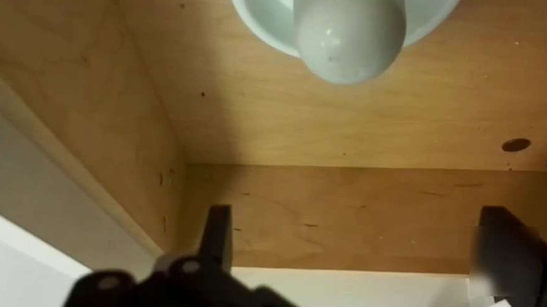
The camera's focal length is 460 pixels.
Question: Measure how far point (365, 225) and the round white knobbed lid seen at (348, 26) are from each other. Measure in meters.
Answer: approximately 0.248 m

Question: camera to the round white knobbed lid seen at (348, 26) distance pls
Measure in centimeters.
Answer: approximately 16.1 cm

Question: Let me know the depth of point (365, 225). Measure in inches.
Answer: approximately 15.0 in

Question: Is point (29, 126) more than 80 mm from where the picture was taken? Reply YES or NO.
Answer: YES

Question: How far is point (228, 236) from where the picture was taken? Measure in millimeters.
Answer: approximately 135 mm

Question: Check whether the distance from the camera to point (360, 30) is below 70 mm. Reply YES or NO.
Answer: NO

